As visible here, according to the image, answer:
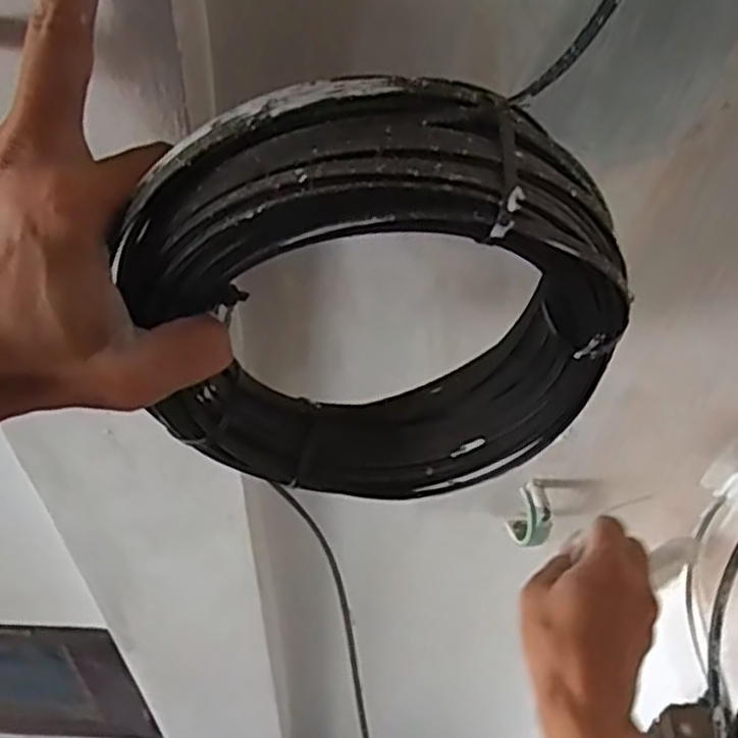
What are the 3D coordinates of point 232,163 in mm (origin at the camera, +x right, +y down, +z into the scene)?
(-44, -67, 246)

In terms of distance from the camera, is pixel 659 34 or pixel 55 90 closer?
pixel 55 90

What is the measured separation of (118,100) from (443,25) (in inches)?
5.49

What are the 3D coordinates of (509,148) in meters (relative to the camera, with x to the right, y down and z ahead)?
(0.044, -0.069, 0.238)

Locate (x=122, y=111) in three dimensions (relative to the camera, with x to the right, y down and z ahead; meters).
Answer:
(-0.102, -0.107, 0.315)

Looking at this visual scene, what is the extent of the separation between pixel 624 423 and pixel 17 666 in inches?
32.39

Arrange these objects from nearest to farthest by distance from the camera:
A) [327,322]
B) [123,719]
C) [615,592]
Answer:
1. [615,592]
2. [327,322]
3. [123,719]

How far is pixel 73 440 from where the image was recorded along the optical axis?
476 millimetres

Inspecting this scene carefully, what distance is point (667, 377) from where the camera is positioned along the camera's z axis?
477 mm

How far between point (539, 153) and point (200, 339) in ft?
0.431

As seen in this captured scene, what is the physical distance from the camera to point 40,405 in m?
0.260

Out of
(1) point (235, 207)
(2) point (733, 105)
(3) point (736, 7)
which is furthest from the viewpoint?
(2) point (733, 105)

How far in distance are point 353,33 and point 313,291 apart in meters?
0.161

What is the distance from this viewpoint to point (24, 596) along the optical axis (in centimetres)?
92.8

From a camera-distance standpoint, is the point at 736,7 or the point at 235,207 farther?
the point at 736,7

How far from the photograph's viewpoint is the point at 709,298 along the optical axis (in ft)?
1.406

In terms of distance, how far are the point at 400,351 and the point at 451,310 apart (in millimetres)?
44

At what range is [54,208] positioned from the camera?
23.3 centimetres

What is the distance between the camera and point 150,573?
605mm

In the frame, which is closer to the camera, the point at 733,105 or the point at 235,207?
the point at 235,207

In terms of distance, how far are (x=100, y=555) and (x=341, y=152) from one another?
17.88 inches

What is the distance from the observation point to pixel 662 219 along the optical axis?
392 mm

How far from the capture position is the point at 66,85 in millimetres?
244
